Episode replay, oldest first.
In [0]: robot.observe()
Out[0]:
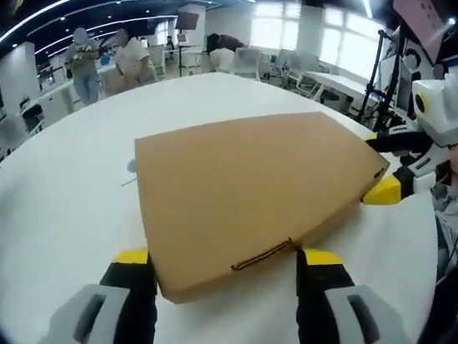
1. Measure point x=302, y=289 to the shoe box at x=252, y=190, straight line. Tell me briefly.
~7.8 centimeters
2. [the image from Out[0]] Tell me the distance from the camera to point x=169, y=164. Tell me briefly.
Around 14.4 centimeters.
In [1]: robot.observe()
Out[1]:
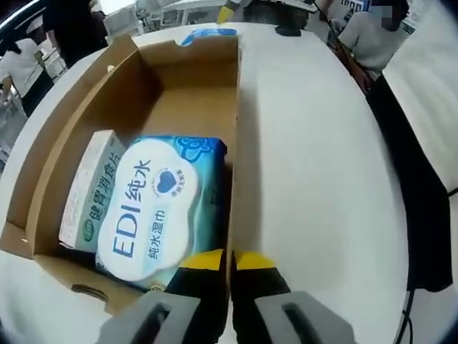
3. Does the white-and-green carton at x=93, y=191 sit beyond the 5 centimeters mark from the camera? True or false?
true
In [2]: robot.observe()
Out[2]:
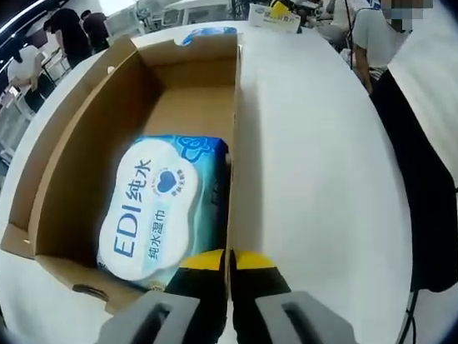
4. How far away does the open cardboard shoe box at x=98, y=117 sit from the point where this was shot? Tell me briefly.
Roughly 14.6 centimeters.
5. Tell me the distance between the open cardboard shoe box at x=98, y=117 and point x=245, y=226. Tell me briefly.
Close to 19.5 centimeters.
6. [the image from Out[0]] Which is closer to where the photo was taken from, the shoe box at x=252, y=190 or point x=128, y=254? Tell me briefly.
Closer: point x=128, y=254
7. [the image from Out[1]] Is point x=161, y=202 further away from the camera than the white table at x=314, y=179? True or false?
false
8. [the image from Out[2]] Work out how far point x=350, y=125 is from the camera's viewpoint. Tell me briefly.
21.4 centimeters or so.
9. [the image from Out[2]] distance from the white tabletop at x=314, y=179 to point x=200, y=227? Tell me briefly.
~13.6 centimeters
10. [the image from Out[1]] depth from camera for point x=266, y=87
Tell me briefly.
Roughly 26.1 centimeters from the viewpoint.
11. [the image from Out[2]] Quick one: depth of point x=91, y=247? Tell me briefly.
Around 12.8 centimeters.
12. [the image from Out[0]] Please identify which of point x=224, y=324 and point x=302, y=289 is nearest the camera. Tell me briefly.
Looks like point x=302, y=289.
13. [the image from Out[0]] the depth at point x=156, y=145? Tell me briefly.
16.3 centimeters from the camera.
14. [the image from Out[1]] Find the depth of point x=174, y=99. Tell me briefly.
Around 24.7 centimeters.
